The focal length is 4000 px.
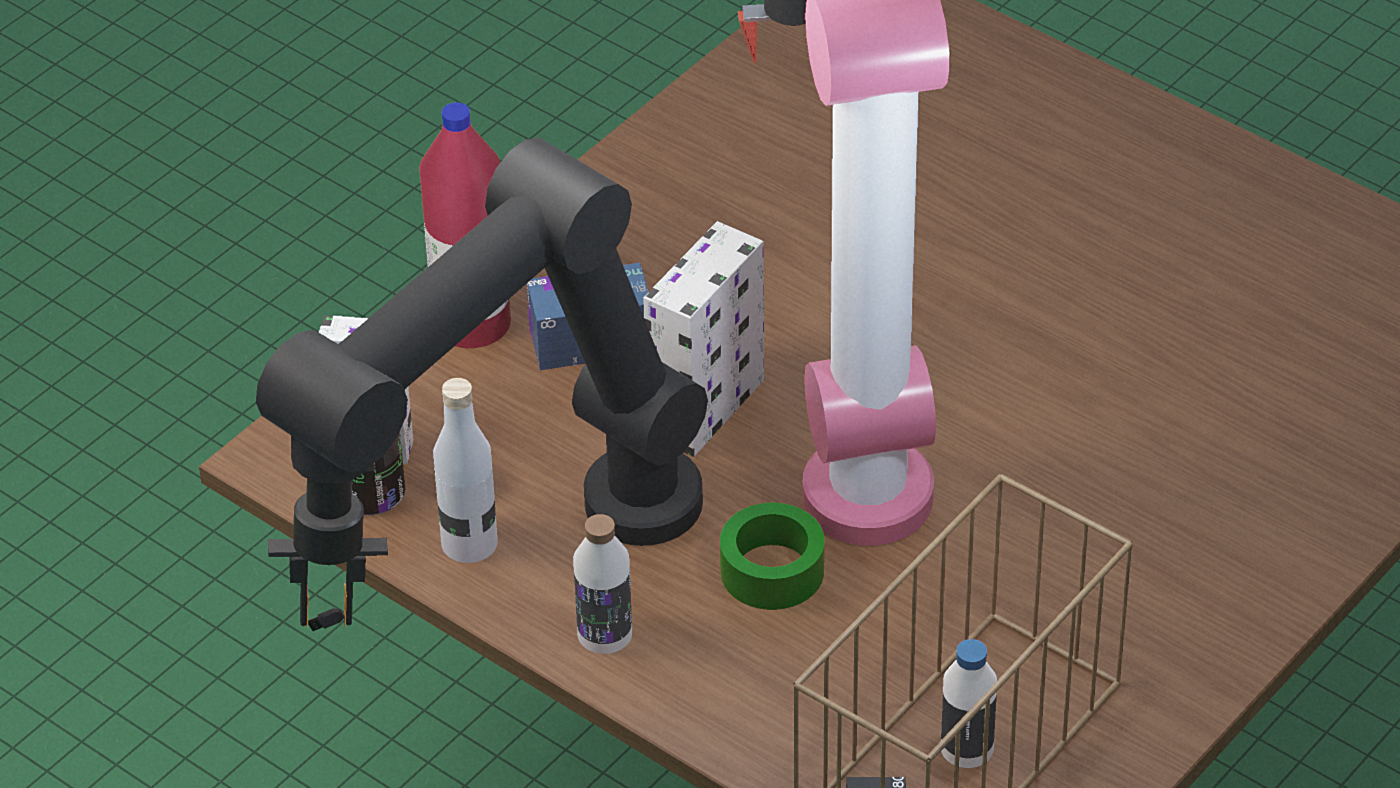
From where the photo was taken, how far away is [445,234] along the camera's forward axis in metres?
4.359

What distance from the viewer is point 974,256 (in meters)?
4.570

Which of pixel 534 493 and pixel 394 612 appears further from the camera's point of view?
pixel 394 612

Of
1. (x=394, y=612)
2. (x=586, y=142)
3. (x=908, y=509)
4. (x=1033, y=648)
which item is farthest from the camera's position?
(x=586, y=142)

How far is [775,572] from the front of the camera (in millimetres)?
4161

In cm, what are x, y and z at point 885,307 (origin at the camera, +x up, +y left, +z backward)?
(8.8, -18.8, -404.4)

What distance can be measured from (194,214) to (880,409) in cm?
169.5

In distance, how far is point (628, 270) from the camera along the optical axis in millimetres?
4449

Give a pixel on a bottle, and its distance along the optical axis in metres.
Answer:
(464, 479), 4.154 metres

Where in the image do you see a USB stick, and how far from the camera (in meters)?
[326, 619], 3.916 meters

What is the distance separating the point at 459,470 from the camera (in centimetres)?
414.5

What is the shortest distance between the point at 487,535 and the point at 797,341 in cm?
46.6

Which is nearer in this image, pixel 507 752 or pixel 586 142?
pixel 507 752

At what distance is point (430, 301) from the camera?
12.406ft

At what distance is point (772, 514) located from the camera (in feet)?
13.848

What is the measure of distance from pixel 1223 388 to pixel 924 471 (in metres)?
0.373

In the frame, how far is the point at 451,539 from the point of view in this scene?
13.860 feet

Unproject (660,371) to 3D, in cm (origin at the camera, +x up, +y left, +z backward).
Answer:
(2.3, 4.1, -412.6)

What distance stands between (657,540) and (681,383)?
0.200 m
